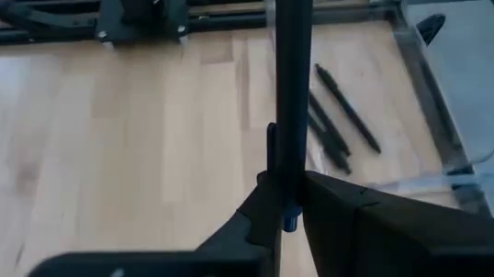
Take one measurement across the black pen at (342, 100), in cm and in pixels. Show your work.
Actual span: about 14.7 cm
Endpoints: (315, 64), (380, 152)
Apparent span = sqrt((380 - 315)^2 + (152 - 64)^2) = 109 px
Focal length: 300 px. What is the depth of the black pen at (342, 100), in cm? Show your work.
Depth = focal length * actual span / apparent span = 300 * 14.7 / 109 = 40.5 cm
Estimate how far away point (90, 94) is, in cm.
39.5
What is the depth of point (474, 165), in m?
0.343
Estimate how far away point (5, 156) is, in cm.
35.6
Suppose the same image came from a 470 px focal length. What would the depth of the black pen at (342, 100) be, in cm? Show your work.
Depth = focal length * actual span / apparent span = 470 * 14.7 / 109 = 63.4 cm
